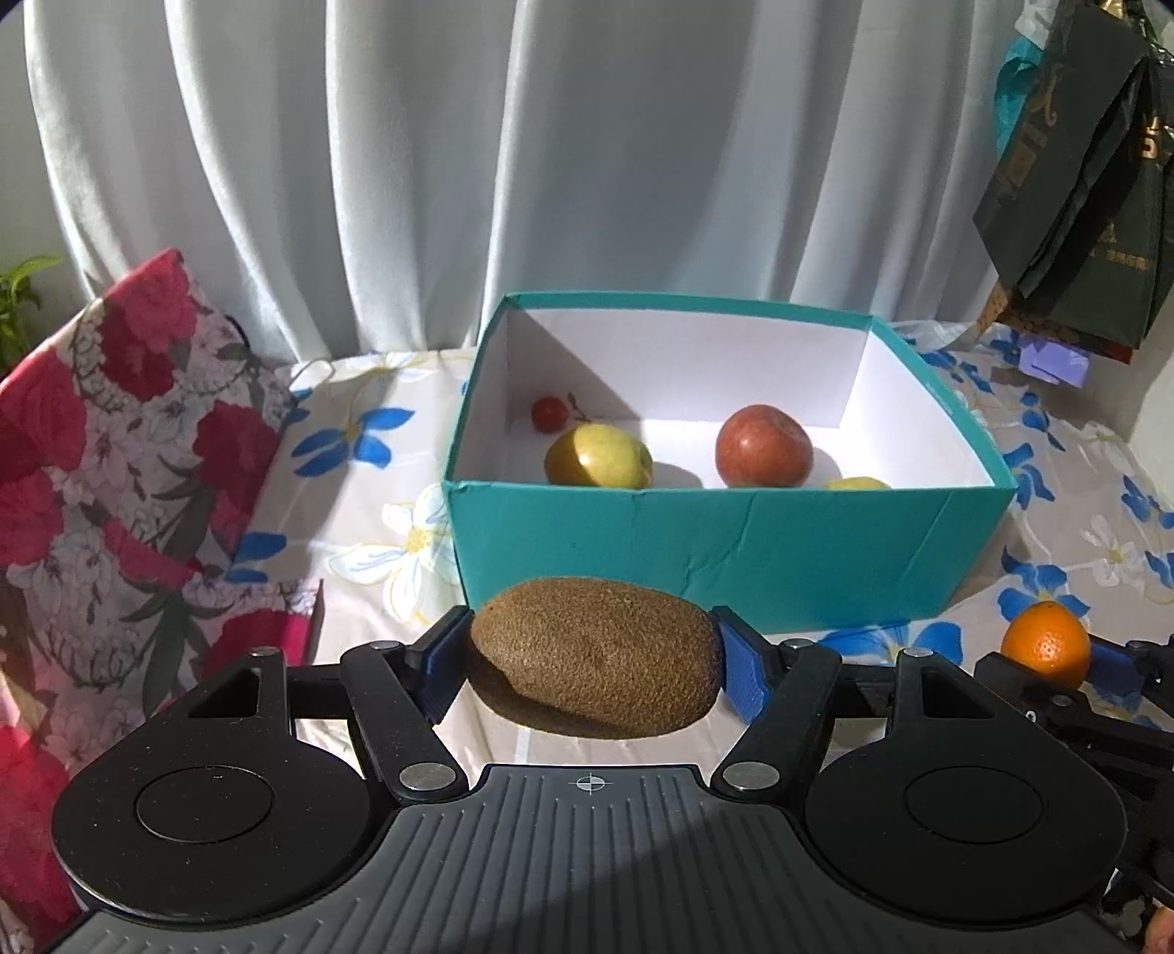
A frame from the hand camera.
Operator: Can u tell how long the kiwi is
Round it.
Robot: 6 centimetres.
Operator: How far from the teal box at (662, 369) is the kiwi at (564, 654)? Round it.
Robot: 32 centimetres.
